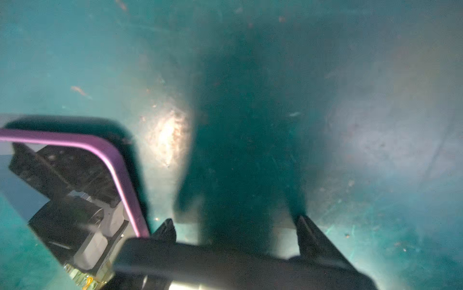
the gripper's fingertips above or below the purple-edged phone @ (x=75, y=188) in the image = below
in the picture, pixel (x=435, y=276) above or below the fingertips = below
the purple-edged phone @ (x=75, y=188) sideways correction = 8.2 cm left
